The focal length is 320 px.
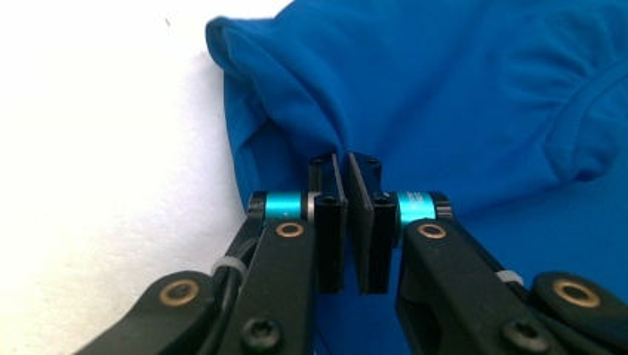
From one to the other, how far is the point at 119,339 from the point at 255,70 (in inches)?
3.39

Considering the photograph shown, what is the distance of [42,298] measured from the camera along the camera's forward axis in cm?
10.1

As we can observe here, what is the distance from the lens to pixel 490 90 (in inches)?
5.71

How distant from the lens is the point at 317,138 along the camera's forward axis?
10.9 centimetres

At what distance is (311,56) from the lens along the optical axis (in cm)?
12.1

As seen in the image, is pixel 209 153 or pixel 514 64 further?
pixel 514 64

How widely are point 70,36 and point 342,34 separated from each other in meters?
0.124

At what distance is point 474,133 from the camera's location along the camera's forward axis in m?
0.133

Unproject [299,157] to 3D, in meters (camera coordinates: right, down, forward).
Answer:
(-0.005, -0.007, 0.114)

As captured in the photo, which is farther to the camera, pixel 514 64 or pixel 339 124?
pixel 514 64

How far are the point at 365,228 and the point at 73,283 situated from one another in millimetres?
96

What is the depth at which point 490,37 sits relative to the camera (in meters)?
0.162

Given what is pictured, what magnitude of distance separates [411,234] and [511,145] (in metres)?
0.087

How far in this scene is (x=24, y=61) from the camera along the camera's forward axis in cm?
13.8

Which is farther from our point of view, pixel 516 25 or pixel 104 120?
pixel 516 25

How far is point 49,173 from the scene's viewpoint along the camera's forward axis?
11.8 centimetres

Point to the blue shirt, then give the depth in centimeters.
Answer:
(445, 89), 14.2 centimeters

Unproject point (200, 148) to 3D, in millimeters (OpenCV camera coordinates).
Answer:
(-45, -11, 127)
